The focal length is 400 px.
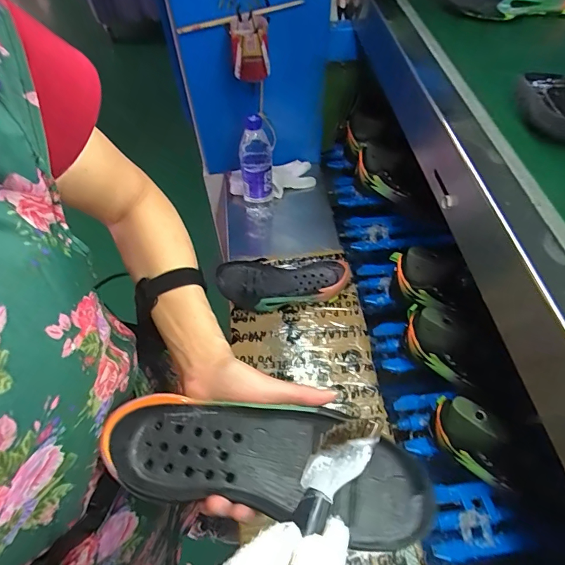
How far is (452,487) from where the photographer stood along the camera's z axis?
0.600 m

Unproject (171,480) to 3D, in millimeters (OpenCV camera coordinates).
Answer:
(-86, 153, 307)

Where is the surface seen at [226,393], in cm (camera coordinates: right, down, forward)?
(-4.8, 9.7, 34.5)

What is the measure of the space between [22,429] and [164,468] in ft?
0.435

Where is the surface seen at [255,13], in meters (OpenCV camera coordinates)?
(-0.048, -0.481, 0.712)

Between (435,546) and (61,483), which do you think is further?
(435,546)

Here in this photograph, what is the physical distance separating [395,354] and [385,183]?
396mm

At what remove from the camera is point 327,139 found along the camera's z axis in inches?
40.41

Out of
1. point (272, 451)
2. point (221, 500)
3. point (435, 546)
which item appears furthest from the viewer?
point (435, 546)

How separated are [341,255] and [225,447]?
556 millimetres

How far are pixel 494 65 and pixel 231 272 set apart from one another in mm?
561

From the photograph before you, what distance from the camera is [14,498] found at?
22.0 cm

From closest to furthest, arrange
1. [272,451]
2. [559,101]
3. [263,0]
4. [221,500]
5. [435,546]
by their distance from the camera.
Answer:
[221,500]
[272,451]
[559,101]
[435,546]
[263,0]

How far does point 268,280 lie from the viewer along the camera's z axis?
773 mm

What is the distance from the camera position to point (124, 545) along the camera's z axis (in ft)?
1.212

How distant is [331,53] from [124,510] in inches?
32.45

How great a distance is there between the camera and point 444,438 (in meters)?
0.587

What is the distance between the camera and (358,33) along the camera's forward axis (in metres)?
0.743

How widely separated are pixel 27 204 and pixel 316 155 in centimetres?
89.6

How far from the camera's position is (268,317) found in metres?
0.742

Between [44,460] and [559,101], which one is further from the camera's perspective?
[559,101]

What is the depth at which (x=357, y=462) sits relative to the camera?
0.733 ft
